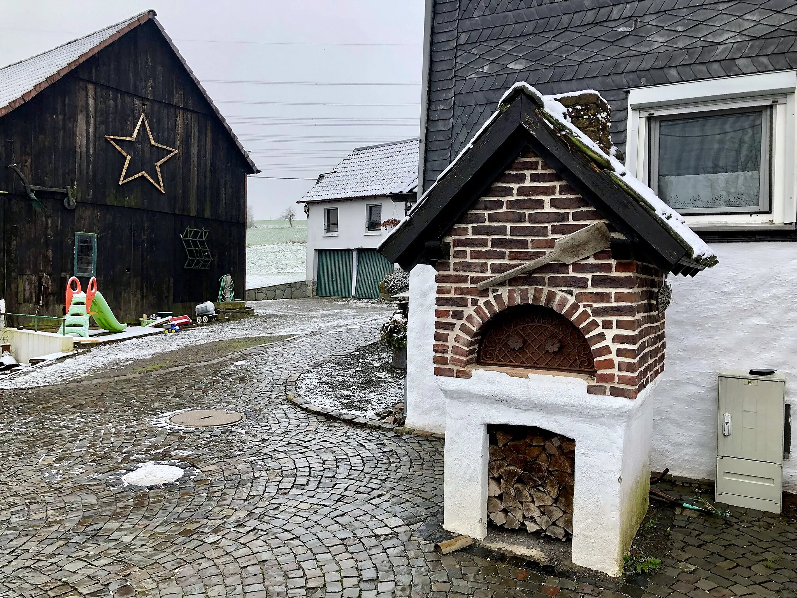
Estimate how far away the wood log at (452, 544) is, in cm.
402.7
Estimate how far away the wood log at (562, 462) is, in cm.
414.5
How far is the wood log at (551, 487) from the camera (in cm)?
416.0
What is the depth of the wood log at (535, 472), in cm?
421.9
